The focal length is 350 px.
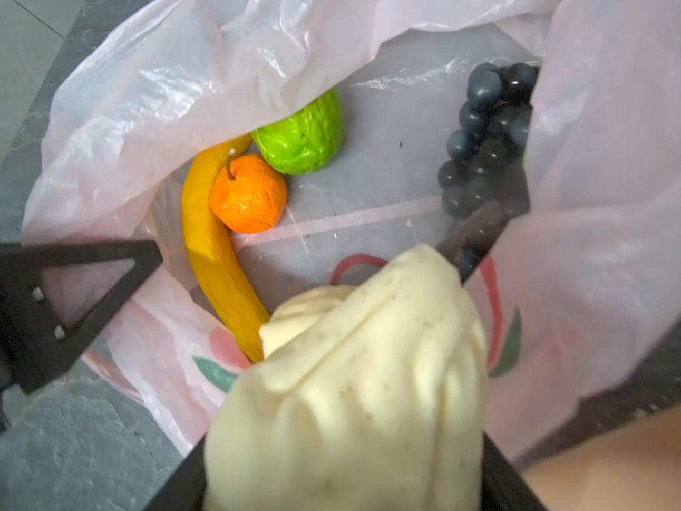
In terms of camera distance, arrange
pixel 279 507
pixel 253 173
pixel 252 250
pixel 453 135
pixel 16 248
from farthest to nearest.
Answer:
pixel 252 250 → pixel 253 173 → pixel 453 135 → pixel 16 248 → pixel 279 507

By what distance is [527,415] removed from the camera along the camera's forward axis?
12.9 centimetres

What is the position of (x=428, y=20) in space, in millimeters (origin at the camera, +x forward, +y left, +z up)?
(177, -46, 115)

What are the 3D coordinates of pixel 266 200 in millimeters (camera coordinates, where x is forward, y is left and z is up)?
(244, 51, 36)

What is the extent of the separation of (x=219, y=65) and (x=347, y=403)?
167 mm

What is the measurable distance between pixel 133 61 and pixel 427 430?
0.198 metres

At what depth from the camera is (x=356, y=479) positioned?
0.066 metres

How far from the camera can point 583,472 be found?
0.148 meters

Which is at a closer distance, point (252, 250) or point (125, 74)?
point (125, 74)

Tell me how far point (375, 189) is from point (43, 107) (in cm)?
40.9

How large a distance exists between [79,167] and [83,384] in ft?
0.682

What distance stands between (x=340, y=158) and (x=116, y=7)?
13.81 inches

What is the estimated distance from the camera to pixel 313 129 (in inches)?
8.59

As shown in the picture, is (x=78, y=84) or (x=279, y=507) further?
(x=78, y=84)

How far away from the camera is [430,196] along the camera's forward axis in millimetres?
241

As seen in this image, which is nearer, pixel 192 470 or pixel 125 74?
pixel 192 470

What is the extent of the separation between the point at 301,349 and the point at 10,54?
2.000 ft

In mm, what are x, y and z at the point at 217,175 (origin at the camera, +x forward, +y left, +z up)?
(259, 90, 55)

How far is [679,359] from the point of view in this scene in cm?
18.4

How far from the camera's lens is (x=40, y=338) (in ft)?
0.570

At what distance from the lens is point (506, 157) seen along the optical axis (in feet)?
0.596

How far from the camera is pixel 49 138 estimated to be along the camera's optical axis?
189 mm

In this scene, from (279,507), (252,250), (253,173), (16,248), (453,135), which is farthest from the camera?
(252,250)
